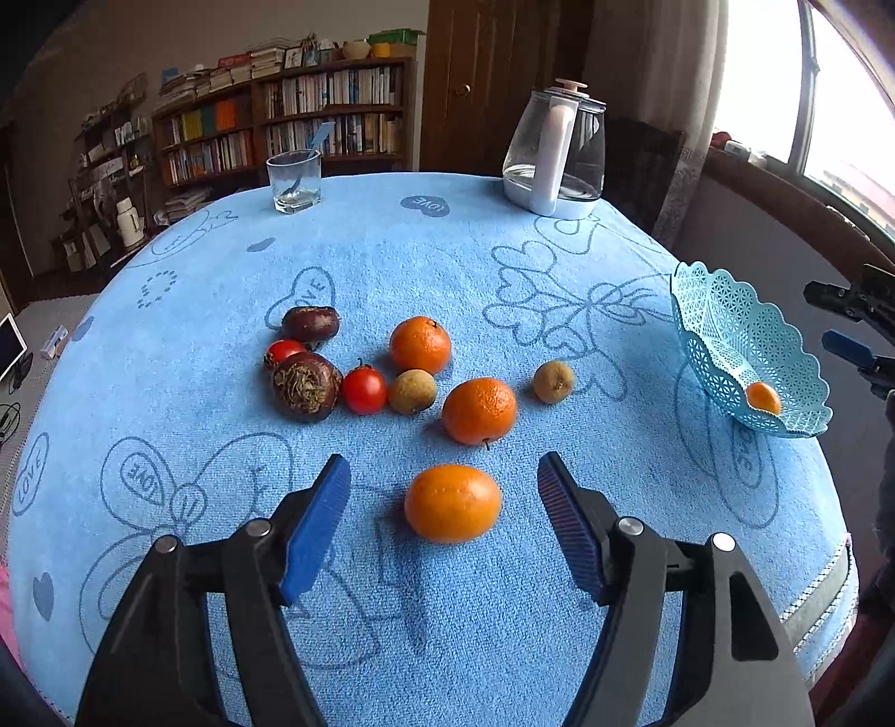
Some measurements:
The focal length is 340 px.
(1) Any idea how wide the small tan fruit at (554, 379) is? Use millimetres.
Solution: Around 27 millimetres, I'd say.
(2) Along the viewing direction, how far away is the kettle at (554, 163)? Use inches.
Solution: It's 13.2 inches away.
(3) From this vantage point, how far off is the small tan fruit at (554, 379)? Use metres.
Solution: About 0.202 metres from the camera.
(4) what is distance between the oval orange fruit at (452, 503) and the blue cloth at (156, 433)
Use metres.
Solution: I'd say 0.198 metres.
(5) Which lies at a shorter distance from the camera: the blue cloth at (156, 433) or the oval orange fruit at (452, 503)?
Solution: The oval orange fruit is closer.
